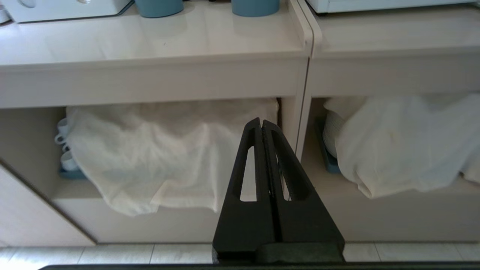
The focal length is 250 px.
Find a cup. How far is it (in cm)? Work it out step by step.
Position in the image: (69, 163)
Edge pixels: (63, 153), (72, 170)
Apparent span = √((72 - 63)² + (170 - 153)²) = 19 px
Real span ≈ 6.7 cm
Distance = focal length × real span / apparent span = 250 × 6.7 / 19 = 88.2 cm
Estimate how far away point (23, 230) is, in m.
0.970
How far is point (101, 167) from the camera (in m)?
0.810
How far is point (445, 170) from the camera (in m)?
0.742
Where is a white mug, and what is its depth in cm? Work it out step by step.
Position in the image: (62, 126)
Edge pixels: (59, 144), (64, 118)
Apparent span = √((64 - 59)² + (144 - 118)²) = 26 px
Real span ≈ 9.6 cm
Distance = focal length × real span / apparent span = 250 × 9.6 / 26 = 92.3 cm
